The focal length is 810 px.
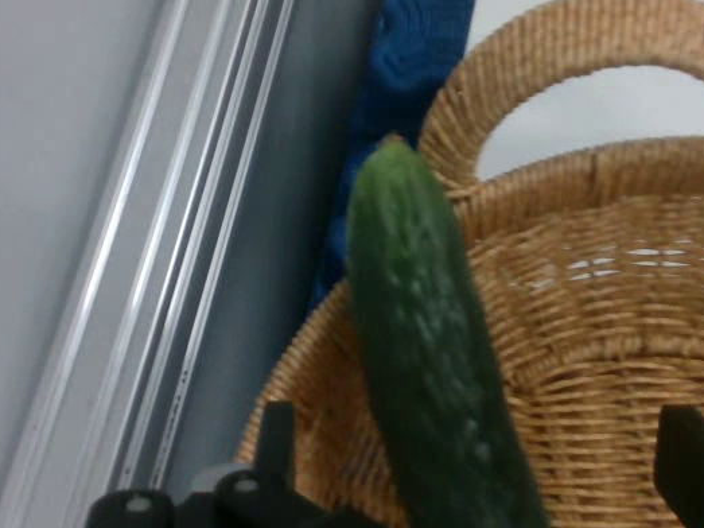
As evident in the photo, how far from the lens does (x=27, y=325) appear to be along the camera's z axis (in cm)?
43.0

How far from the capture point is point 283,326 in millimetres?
656

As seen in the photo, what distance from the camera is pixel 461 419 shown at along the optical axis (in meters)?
0.22

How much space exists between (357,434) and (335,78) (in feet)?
1.63

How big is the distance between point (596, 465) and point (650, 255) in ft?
0.24

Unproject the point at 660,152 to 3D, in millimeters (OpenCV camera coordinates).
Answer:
(93, -34, 251)

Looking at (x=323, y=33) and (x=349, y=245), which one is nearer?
(x=349, y=245)

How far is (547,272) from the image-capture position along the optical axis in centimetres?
28.4

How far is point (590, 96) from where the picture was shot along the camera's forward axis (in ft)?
1.22

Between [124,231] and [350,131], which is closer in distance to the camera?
[124,231]

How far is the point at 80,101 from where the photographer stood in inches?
18.13

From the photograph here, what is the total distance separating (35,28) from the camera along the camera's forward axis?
43.2cm

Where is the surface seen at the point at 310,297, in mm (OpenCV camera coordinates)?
(-36, 29, 701)

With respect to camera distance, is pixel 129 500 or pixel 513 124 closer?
pixel 129 500

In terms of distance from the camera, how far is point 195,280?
0.46 meters

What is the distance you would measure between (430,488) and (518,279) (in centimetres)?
9.4

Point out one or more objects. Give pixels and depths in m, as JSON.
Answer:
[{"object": "cucumber", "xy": [427, 334], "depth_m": 0.219}]

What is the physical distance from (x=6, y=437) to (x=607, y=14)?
1.153 ft
